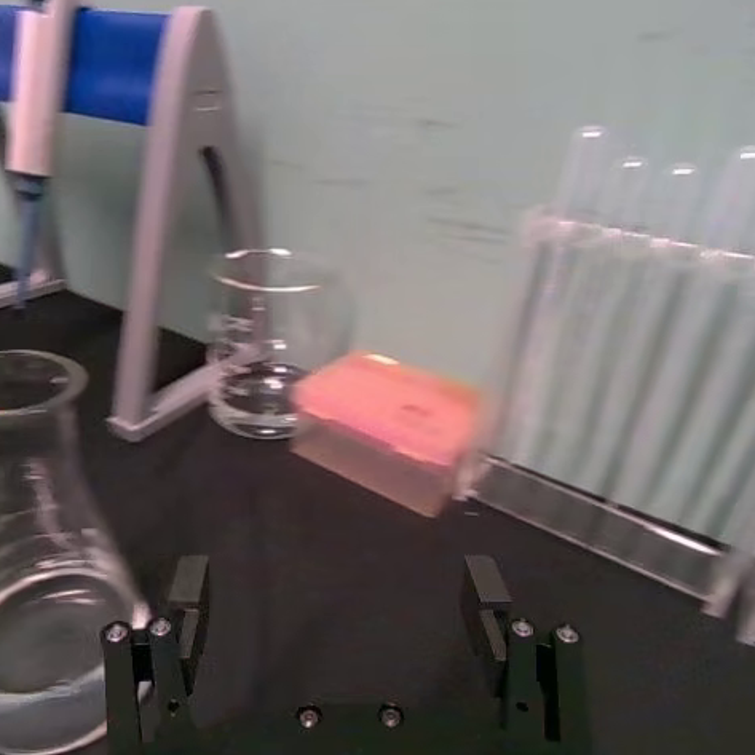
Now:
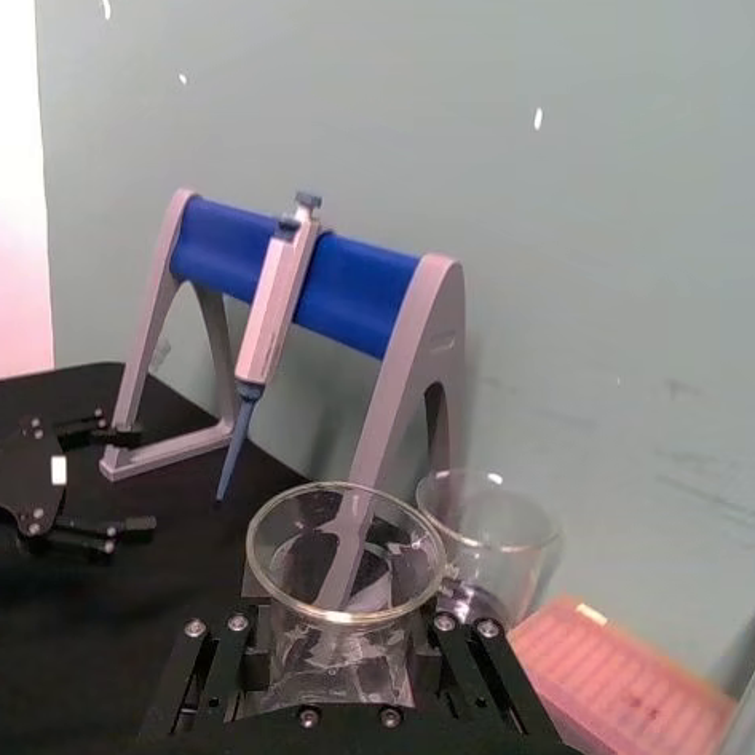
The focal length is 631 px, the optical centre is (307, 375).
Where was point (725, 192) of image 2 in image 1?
out of view
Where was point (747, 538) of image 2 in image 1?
[493, 254]
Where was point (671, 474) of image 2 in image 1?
[430, 212]
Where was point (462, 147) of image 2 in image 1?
out of view
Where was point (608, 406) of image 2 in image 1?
[374, 160]
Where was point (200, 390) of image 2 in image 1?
[11, 252]
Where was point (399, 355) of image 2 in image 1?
[163, 114]
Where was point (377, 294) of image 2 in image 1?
[138, 59]
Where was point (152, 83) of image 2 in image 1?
out of view
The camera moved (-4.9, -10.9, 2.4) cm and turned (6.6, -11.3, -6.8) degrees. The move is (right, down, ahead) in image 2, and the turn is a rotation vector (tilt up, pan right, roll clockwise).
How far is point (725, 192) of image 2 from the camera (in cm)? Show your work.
In image 1: out of view, so can't triangulate
Estimated depth ≈ 33.9 cm
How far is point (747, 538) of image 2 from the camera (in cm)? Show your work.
In image 1: (493, 254)
Lens distortion: small
With the camera's turn undone = (493, 254) rotated by (-6.6, 11.3, 6.8) degrees = (645, 353)
Parallax in y = 353 − 538 = -185 px
Pixels from centre = 353 − 375 = -22 px
Depth = (focal length × move down − pixels from centre × move ahead) ÷ parallax = (631 × (-10.9) − (-22) × 2.4) ÷ (-185) = (-6877.9 − (-52.8)) ÷ (-185) = -6825.1 ÷ (-185) = 36.9 cm
